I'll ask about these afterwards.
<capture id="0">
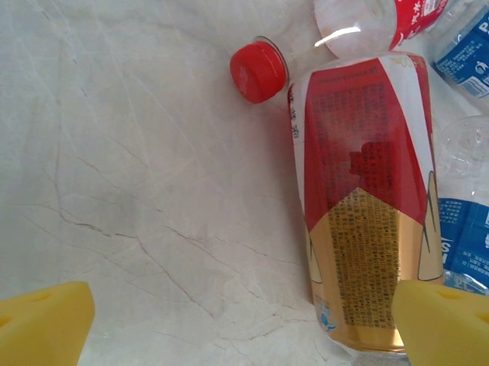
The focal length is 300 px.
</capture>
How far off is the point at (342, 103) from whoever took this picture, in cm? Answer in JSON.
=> {"estimate_cm": 13.8}
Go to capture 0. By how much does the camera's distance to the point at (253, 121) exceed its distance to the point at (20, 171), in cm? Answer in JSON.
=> {"estimate_cm": 5.1}
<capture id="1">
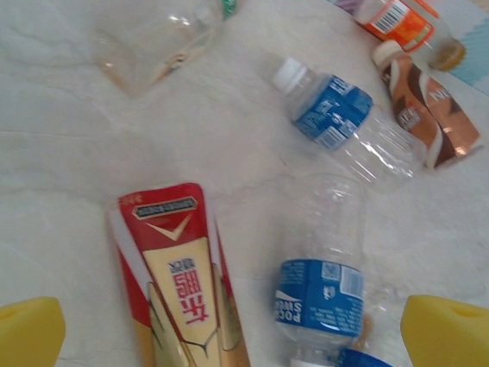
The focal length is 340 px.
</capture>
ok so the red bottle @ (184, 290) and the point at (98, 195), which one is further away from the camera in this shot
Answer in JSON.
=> {"estimate": "point at (98, 195)"}
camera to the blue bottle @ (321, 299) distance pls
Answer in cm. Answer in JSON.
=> {"estimate_cm": 23.2}
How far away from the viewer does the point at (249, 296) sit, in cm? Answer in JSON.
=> {"estimate_cm": 27.3}
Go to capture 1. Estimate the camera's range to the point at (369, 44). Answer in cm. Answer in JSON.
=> {"estimate_cm": 45.2}
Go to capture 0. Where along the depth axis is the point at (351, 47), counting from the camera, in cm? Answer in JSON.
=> {"estimate_cm": 17.3}
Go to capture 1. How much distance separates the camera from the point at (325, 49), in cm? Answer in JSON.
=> {"estimate_cm": 41.2}
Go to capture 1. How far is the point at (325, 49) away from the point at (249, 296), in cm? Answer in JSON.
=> {"estimate_cm": 30.3}
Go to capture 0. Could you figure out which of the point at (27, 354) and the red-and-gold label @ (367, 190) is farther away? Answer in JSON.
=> {"estimate": "red-and-gold label @ (367, 190)"}
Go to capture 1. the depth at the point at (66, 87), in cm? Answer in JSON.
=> {"estimate_cm": 26.6}
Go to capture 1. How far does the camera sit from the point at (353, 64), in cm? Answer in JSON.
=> {"estimate_cm": 42.4}
